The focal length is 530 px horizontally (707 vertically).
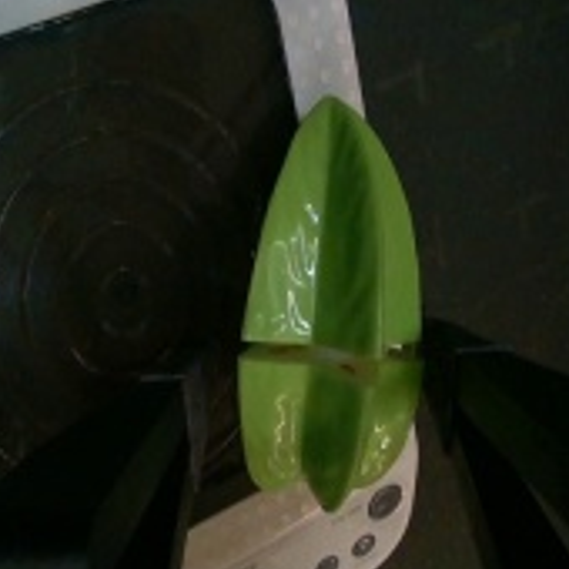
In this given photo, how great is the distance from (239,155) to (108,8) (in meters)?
0.046

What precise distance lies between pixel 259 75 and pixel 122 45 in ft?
0.126

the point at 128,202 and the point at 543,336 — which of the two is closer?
the point at 128,202

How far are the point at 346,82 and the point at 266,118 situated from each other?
0.026 metres

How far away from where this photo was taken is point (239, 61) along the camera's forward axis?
15.1 centimetres

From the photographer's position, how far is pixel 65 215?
0.147m

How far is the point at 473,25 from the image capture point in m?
0.205

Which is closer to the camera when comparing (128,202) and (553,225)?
(128,202)

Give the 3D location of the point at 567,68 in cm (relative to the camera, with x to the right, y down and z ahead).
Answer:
(12.5, -7.1, 22.4)

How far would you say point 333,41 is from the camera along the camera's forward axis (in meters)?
0.155

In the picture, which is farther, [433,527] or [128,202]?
[433,527]

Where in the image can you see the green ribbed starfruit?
(336, 306)

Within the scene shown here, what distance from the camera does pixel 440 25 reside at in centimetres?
20.0

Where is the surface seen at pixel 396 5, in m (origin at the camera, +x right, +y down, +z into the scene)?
(0.042, -0.079, 0.194)

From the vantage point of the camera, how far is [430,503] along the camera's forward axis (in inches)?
8.99

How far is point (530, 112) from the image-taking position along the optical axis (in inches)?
8.66

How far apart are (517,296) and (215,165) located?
0.151 m

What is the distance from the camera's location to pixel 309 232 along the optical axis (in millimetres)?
139
